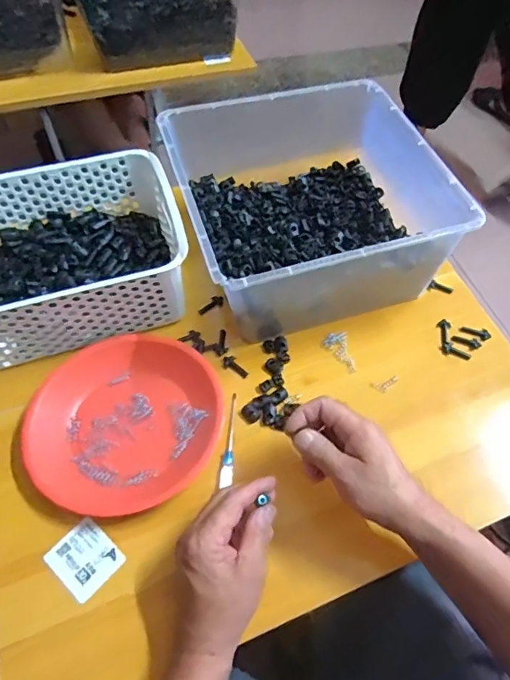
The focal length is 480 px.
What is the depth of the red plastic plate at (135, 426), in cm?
49.2
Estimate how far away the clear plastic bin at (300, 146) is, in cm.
61.1
